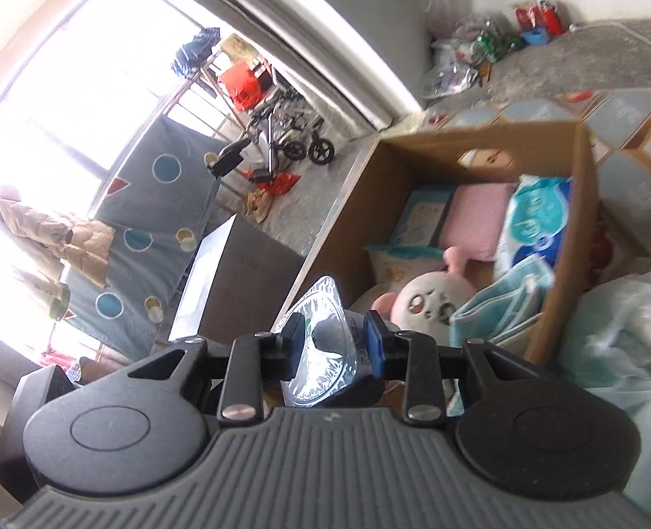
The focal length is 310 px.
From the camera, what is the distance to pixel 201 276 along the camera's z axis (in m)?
1.356

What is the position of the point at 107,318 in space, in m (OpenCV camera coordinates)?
(-1.624, 0.427, 1.932)

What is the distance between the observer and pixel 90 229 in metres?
1.548

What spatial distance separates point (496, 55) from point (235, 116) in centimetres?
183.9

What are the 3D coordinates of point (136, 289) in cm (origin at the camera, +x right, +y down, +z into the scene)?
(-139.2, 20.4, 203.0)

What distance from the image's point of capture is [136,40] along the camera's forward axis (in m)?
1.799

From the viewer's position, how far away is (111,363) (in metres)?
2.070

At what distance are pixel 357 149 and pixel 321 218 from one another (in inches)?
18.68

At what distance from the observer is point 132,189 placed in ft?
6.218

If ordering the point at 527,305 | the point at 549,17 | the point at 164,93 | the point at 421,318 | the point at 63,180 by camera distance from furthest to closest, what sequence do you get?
the point at 164,93
the point at 63,180
the point at 549,17
the point at 421,318
the point at 527,305

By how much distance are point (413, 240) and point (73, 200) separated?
2.515 meters

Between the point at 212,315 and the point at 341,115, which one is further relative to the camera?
the point at 341,115

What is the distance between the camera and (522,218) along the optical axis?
0.297 m

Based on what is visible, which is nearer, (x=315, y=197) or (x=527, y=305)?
(x=527, y=305)

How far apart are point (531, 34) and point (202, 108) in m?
2.280

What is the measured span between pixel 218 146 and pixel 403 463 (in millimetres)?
2496

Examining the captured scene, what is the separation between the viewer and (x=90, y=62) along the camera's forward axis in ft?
5.305

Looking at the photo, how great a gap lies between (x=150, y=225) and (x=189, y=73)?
43.63 inches

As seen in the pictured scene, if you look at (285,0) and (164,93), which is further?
(164,93)

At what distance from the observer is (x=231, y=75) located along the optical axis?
170.3 cm

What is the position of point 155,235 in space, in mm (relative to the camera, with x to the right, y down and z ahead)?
(-1231, -195, 2054)

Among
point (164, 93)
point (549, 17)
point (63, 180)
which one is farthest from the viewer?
point (164, 93)

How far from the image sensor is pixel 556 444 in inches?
1.71
